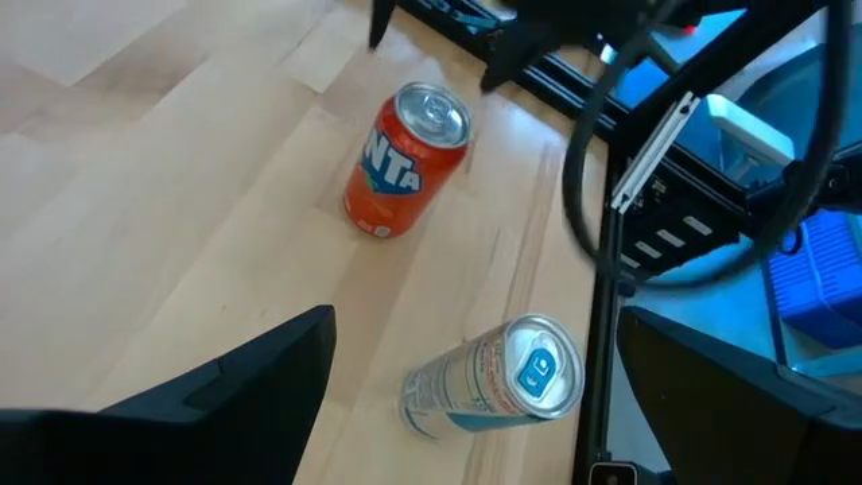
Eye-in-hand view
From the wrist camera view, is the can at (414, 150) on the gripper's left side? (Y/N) Y.
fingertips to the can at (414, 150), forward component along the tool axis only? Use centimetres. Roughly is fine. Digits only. 18
